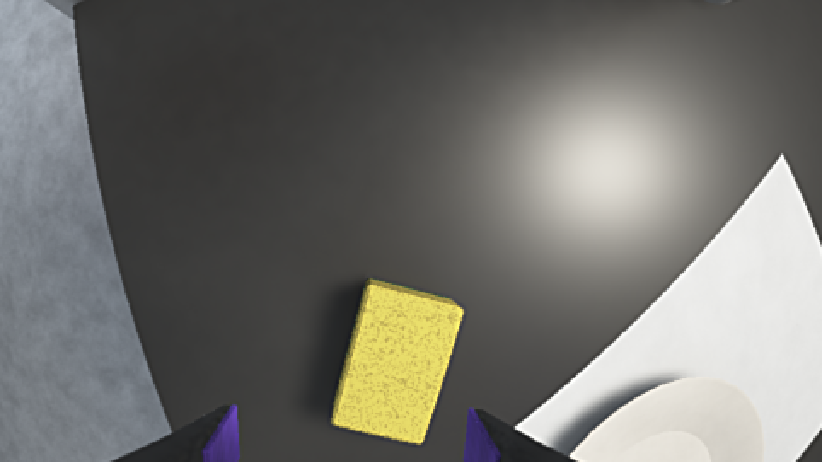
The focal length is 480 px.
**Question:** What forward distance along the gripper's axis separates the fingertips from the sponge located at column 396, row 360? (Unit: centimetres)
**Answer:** Looks like 13.8cm.

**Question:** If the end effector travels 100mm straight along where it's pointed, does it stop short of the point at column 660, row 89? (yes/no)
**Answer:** Yes

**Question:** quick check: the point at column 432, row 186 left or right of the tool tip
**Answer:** Right.

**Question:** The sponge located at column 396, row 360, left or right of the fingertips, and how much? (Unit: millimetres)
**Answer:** Roughly 25mm right for the sponge located at column 396, row 360.

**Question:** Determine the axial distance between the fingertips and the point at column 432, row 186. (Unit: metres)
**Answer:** 0.180m forward.

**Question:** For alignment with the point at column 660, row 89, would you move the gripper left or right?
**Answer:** The answer is right.

